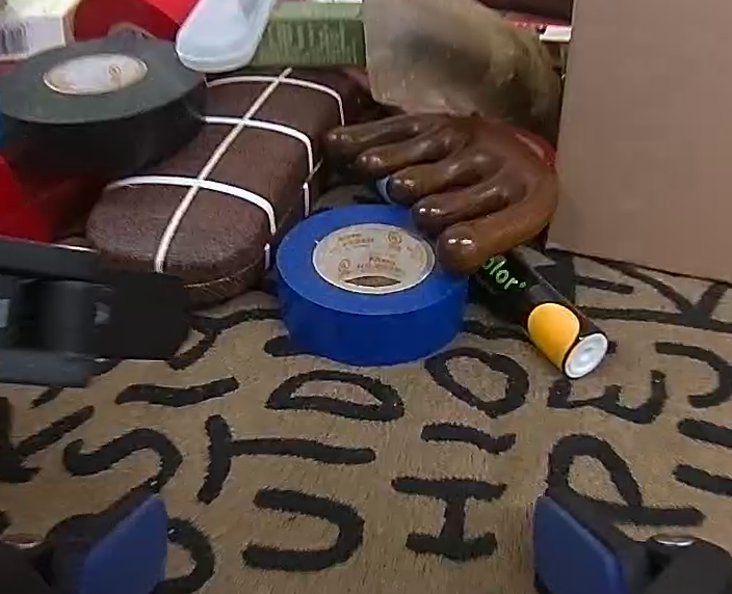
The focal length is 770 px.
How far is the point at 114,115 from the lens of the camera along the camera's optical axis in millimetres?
229

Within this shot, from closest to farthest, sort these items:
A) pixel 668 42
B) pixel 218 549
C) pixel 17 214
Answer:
pixel 218 549 → pixel 668 42 → pixel 17 214

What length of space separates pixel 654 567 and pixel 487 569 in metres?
0.070

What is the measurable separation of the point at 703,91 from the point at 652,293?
0.067 m

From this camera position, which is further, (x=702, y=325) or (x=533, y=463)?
(x=702, y=325)

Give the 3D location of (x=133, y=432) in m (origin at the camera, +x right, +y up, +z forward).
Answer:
(-0.060, -0.035, 0.193)

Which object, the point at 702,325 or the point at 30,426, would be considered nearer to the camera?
the point at 30,426

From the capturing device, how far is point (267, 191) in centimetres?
24.3

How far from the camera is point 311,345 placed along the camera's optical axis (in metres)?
0.221

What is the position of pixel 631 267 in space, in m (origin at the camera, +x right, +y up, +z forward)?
(0.091, 0.010, 0.254)

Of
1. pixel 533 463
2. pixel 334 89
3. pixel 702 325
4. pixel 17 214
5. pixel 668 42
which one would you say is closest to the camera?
pixel 533 463

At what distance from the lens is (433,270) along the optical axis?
225 mm

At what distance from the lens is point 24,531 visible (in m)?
0.164

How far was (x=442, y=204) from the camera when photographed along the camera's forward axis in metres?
0.231

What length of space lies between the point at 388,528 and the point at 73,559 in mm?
89

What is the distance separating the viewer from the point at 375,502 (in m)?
0.175

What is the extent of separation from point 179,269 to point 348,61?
0.418ft

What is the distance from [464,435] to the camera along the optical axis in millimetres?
193

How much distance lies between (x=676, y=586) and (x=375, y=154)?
201 millimetres

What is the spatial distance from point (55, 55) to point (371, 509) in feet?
0.669

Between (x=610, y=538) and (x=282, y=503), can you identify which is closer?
(x=610, y=538)

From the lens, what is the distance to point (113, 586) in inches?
3.92

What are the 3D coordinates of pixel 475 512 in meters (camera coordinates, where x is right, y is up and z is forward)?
(0.025, -0.049, 0.171)
